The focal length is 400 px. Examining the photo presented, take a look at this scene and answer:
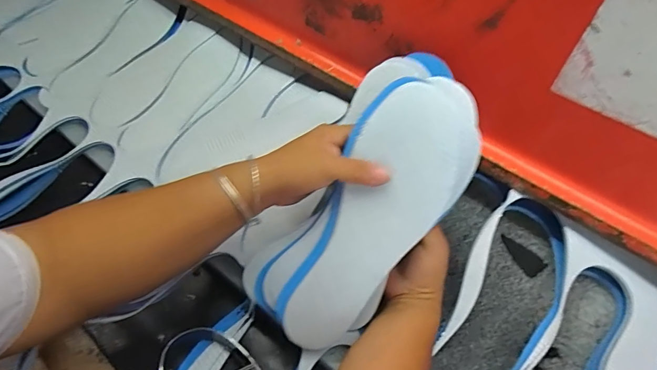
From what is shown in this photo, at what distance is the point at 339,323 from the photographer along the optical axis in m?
0.403

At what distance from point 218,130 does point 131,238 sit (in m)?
0.251

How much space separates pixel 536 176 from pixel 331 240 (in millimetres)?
247

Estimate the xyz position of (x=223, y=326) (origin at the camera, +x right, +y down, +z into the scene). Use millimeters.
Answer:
(-123, 166, 474)

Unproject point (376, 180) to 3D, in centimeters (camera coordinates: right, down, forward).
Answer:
(4.3, -0.4, 36.5)

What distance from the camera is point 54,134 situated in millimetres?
609

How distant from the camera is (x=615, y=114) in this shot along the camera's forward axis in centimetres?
36.6

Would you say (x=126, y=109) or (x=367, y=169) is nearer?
(x=367, y=169)

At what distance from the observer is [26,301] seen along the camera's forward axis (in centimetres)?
30.3

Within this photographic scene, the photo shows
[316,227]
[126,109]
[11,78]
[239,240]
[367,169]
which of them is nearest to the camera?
[367,169]

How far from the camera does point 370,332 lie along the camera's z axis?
0.405 m

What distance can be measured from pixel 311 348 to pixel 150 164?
1.062ft

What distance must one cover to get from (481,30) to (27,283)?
447 mm

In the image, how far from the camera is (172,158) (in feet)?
1.819

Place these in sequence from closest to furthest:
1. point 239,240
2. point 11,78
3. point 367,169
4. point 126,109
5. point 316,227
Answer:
1. point 367,169
2. point 316,227
3. point 239,240
4. point 126,109
5. point 11,78

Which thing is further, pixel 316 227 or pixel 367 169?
pixel 316 227

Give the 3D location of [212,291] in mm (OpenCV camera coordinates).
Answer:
(-147, 135, 512)

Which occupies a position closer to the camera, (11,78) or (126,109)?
(126,109)

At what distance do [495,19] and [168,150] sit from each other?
1.412 feet

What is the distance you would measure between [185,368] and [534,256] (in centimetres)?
43.2

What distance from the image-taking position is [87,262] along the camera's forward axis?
34.5cm

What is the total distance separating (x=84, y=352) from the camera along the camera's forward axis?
455 mm

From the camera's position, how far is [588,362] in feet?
1.405
